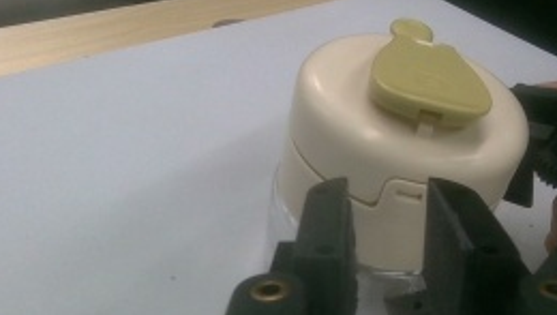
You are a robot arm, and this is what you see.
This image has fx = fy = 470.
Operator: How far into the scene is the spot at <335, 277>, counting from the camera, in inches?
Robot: 3.0 in
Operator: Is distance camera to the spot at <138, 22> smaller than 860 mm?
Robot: yes
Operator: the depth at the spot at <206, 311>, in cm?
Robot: 21.3 cm
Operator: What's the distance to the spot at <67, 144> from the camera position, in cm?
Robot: 29.1 cm
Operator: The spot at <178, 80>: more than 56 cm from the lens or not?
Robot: no
